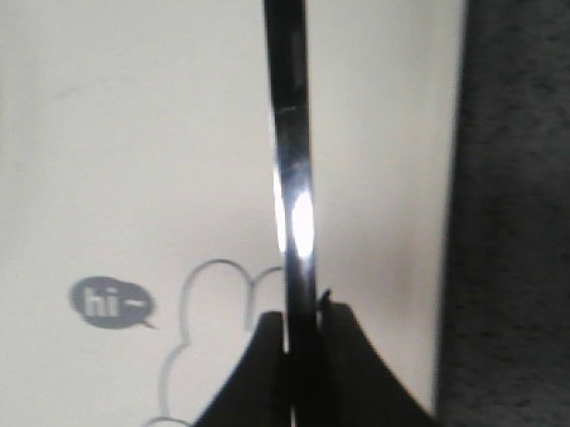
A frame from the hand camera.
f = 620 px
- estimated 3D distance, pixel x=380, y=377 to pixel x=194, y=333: 0.140 metres
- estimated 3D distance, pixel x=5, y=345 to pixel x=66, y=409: 0.032 metres
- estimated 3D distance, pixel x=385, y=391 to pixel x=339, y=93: 0.139 metres
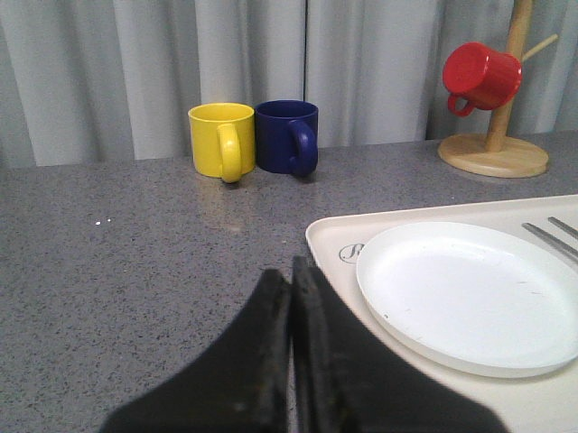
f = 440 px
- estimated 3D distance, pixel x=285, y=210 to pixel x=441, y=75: 0.363 metres
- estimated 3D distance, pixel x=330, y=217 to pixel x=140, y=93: 0.328 metres
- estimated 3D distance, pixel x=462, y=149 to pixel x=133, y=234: 0.472 metres
